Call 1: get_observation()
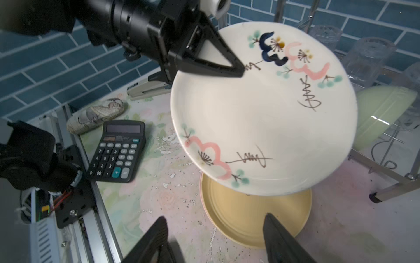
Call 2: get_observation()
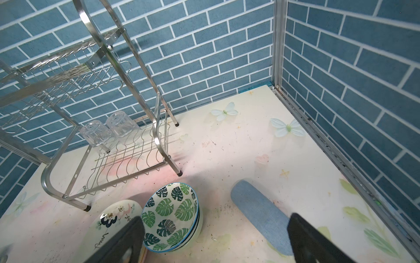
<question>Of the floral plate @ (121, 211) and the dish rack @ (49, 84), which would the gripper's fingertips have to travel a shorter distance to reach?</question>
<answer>The dish rack.</answer>
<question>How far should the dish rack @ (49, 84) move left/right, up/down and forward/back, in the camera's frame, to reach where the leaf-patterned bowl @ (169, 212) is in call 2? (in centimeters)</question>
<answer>Right: 15.7 cm, down: 24.1 cm and forward: 10.9 cm.</answer>
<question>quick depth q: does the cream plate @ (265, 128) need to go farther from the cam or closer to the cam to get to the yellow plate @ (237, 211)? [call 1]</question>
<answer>Farther.</answer>
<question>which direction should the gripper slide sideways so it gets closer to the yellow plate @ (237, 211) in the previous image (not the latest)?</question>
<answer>Right.</answer>
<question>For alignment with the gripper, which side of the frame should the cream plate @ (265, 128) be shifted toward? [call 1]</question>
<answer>Left.</answer>
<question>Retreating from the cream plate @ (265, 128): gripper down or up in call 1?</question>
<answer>Down.</answer>
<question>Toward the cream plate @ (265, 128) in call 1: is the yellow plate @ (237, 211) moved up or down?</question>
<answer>Up.</answer>
